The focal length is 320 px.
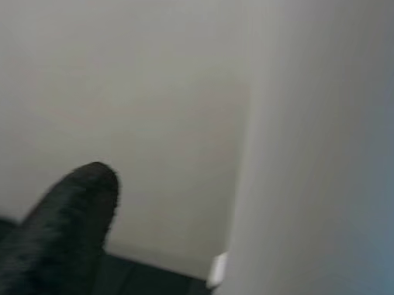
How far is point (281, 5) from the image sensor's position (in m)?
0.05

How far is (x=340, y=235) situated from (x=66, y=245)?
0.184 feet

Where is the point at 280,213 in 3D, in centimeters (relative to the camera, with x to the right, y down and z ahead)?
(1.5, 1.2, 5.6)

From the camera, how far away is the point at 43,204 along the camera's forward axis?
75 mm

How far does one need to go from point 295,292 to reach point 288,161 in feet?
0.08

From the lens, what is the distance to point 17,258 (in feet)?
0.21

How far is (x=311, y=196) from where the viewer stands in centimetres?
5.6

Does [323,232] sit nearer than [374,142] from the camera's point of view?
Yes

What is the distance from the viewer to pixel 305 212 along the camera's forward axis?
0.185 feet

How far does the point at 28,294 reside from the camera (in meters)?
0.06

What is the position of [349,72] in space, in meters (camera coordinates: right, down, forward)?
(0.034, -0.017, 0.071)

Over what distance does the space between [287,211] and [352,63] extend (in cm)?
4.2

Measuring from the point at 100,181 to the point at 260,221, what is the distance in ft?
0.16

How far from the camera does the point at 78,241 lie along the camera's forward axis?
0.235 ft

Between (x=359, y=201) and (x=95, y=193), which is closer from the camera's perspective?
(x=359, y=201)

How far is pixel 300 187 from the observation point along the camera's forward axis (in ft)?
0.18

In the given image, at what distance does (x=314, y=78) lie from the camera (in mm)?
52

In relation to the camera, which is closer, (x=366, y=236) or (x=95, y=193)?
(x=366, y=236)

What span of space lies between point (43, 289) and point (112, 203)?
3.3cm

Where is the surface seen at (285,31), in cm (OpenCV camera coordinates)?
(1.4, -1.9, 5.1)

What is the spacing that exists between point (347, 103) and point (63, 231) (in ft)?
0.21
